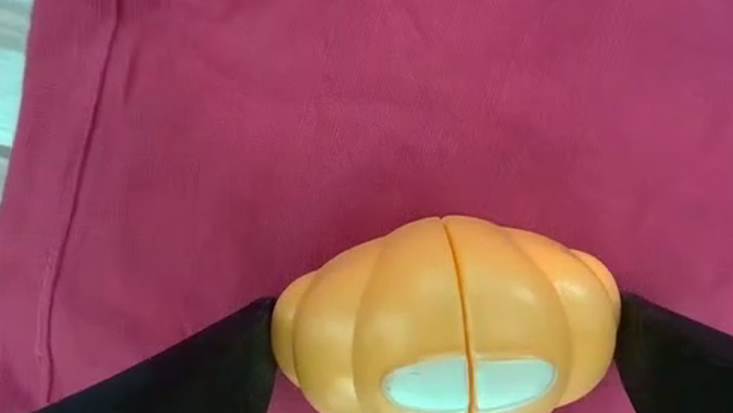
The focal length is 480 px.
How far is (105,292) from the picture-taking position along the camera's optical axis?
11.6 centimetres

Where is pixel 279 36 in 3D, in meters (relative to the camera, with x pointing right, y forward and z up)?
(-0.018, 0.105, 0.036)

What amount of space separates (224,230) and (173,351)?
0.038 metres

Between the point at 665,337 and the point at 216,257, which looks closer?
the point at 665,337

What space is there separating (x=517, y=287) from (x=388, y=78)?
5.2 centimetres

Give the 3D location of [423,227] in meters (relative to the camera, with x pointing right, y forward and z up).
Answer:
(0.012, 0.095, -0.004)

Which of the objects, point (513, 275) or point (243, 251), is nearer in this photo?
point (513, 275)

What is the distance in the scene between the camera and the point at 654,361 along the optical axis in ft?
0.275

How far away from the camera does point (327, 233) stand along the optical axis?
0.369 ft

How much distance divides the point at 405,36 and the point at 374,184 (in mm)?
32

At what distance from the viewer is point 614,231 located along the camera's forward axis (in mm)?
111

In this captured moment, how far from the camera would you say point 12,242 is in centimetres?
11.5

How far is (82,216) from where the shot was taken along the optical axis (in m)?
0.113

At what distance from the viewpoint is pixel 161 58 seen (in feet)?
0.349

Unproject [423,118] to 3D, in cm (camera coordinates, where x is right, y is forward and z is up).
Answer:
(1.3, 10.7, 1.9)

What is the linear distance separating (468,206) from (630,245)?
0.135 ft

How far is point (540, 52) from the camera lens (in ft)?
0.342

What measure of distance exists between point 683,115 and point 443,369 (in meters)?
0.081

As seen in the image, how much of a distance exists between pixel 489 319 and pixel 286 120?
0.061 m

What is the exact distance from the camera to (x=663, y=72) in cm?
10.4

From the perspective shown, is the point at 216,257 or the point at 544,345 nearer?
the point at 544,345
